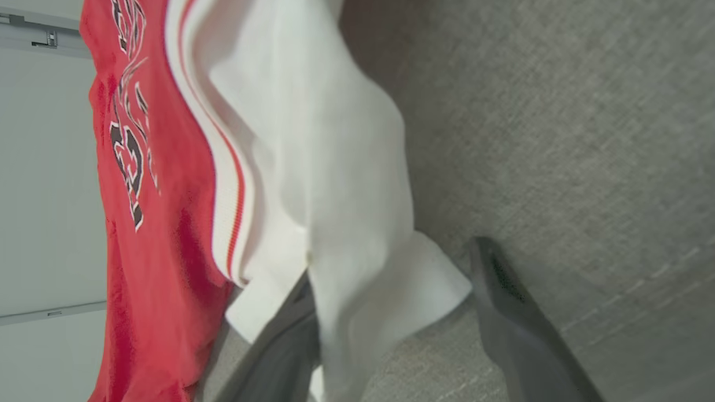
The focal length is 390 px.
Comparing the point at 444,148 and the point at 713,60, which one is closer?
the point at 713,60

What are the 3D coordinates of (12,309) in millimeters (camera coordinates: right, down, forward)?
(-918, 290, 1080)

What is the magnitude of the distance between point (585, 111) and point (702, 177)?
0.071ft

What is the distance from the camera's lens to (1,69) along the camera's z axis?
0.66 meters

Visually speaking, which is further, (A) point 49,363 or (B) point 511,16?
(A) point 49,363

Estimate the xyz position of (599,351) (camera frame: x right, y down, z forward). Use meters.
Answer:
(0.055, 0.034, 0.083)

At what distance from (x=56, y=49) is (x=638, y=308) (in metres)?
0.86

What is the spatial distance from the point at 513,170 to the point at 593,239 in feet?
0.07

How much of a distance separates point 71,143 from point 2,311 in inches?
23.90

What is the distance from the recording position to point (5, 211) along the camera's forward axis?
2.810 feet

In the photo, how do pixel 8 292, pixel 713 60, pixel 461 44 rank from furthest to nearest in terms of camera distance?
pixel 8 292
pixel 461 44
pixel 713 60

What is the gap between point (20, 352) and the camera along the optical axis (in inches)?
41.81

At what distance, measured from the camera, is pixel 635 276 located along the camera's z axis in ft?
0.23

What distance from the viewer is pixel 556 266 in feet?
0.26

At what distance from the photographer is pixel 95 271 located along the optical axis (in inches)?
44.32

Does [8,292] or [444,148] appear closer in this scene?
[444,148]

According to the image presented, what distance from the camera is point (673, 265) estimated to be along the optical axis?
0.07 m

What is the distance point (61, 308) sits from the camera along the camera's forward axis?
117.6cm

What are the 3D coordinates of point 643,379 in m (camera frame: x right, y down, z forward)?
(0.064, 0.040, 0.079)

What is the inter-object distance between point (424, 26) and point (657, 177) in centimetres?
5.5

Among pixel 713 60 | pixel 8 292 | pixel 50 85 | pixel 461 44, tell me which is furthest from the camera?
pixel 8 292

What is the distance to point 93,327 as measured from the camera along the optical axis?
1.18 meters

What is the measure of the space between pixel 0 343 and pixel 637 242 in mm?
1440
